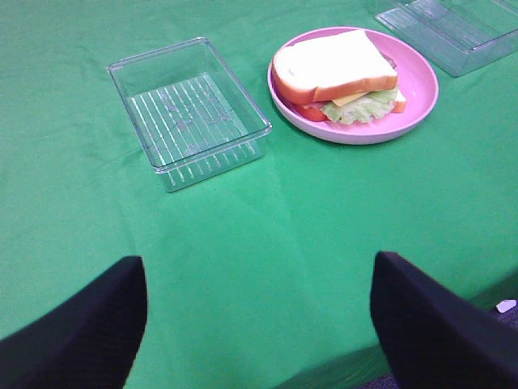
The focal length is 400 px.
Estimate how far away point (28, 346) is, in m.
0.072
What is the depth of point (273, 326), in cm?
34.6
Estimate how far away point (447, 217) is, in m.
0.412
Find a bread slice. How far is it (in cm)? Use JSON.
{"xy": [333, 66], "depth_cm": 47.4}
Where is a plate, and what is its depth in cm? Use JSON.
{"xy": [418, 83], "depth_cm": 52.1}
